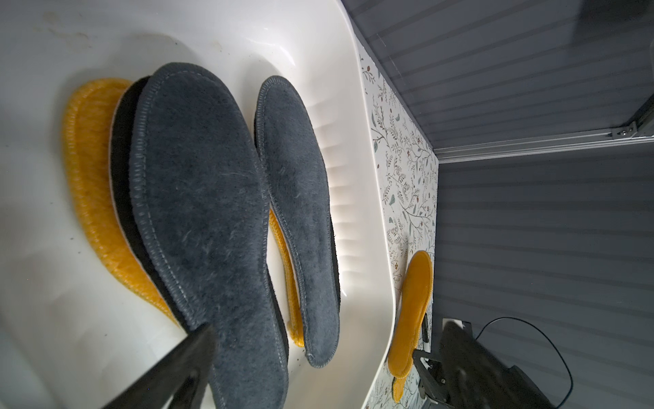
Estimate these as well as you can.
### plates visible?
No.

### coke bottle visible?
No.

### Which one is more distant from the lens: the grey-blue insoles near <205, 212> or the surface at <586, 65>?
The surface at <586, 65>.

